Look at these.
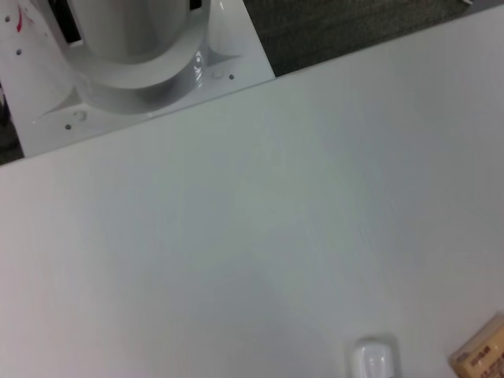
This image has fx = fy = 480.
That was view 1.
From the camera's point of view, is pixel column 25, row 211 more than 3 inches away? Yes.
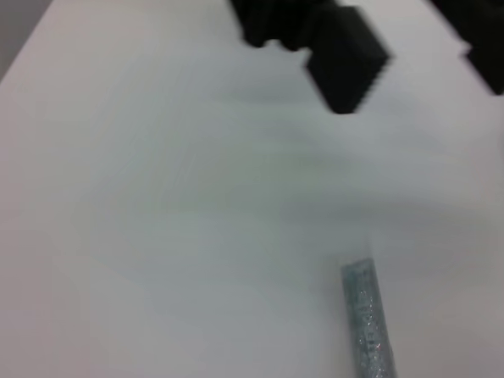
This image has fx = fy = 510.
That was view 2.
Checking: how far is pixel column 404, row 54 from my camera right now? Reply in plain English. In this image, the depth of pixel column 404, row 54 is roughly 14.5 inches.
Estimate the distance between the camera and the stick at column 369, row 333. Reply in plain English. Looking through the camera, the stick at column 369, row 333 is about 8.5 inches away.
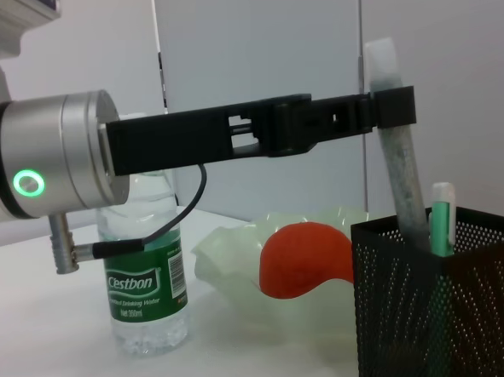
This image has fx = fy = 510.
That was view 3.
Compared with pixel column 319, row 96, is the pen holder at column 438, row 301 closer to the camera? Yes.
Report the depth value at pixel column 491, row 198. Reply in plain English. The camera is separated from pixel column 491, row 198 by 18.2 inches.
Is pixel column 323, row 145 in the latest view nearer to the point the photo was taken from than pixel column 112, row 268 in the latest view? No.
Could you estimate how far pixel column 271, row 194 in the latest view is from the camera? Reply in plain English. In camera coordinates, pixel column 271, row 194 in the latest view has a depth of 27.2 inches.
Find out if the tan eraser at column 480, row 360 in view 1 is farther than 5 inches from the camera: Yes.
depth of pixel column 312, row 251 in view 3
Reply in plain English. From the lens, pixel column 312, row 251 in view 3 is about 16.3 inches away.
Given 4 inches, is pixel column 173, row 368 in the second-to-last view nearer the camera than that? No.
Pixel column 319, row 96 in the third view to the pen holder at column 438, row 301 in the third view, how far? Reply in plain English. The 3D distance between pixel column 319, row 96 in the third view and the pen holder at column 438, row 301 in the third view comes to 15.2 inches.
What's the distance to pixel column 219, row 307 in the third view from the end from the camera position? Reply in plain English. Seen from the camera, pixel column 219, row 307 in the third view from the end lies at a depth of 7.3 inches.
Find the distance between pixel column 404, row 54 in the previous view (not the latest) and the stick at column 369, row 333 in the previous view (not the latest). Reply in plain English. Taking depth into account, pixel column 404, row 54 in the previous view (not the latest) and the stick at column 369, row 333 in the previous view (not the latest) are 8.9 inches apart.
